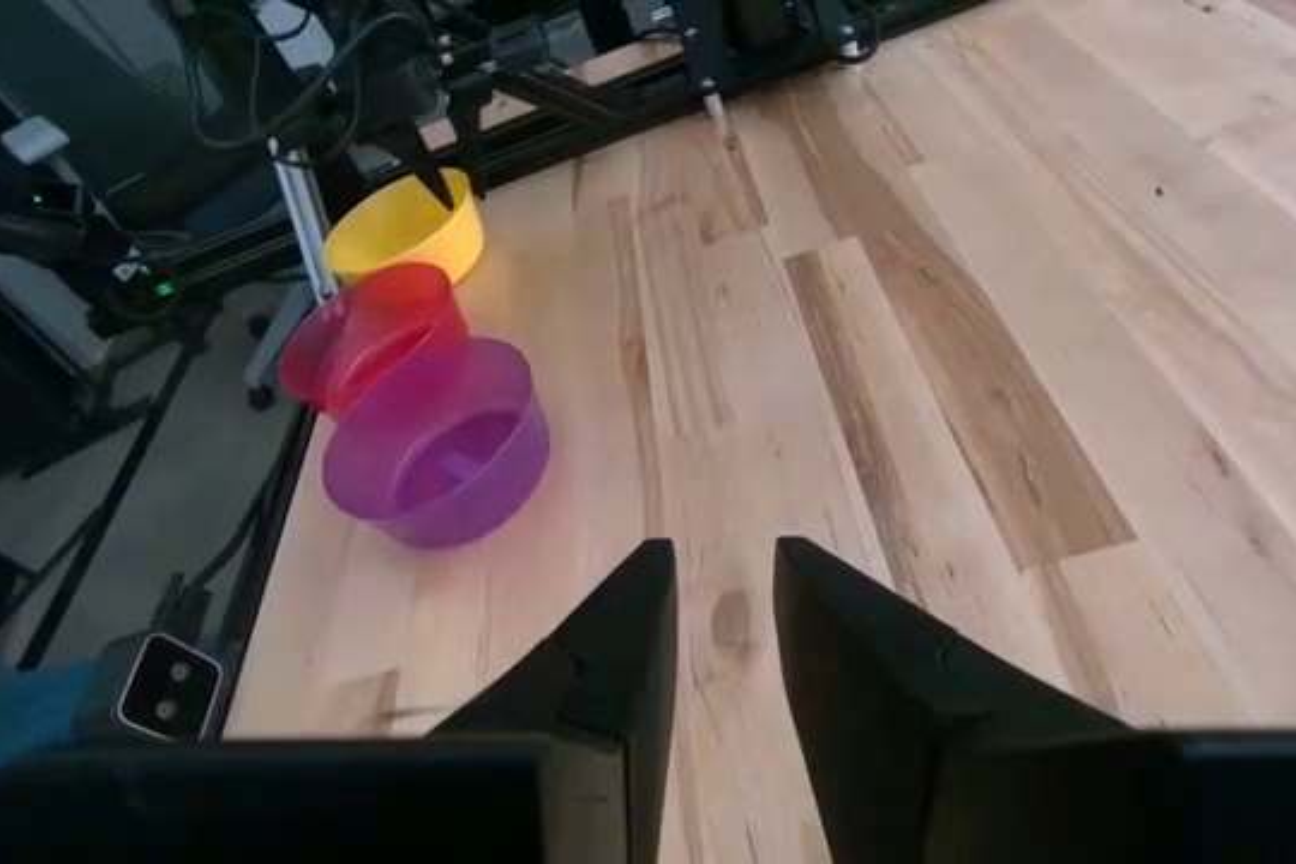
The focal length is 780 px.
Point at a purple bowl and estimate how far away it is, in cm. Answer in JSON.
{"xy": [440, 442], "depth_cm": 45.3}
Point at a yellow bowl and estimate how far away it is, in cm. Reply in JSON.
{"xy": [397, 229], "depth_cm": 60.5}
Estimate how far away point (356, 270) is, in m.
0.582
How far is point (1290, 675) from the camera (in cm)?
24.2
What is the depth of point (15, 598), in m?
2.109
